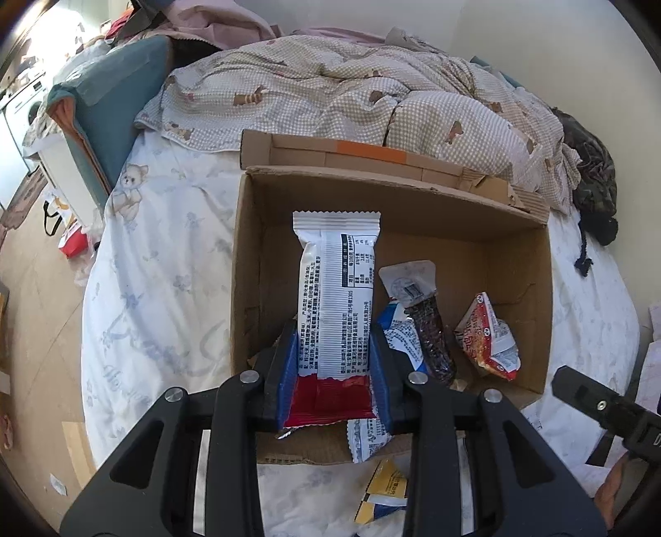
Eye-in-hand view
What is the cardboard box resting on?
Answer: The cardboard box is resting on a white sheet with a faint pattern.
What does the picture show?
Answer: A black gripper holds a white and red packet above an open cardboard box of small packages on a bed with a patterned sheet and a checked blanket.
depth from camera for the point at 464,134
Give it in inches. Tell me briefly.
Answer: Its depth is about 13.6 inches.
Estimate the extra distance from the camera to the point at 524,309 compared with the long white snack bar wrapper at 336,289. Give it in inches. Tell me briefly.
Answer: Around 4.0 inches, I think.
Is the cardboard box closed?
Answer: No, the cardboard box is open.
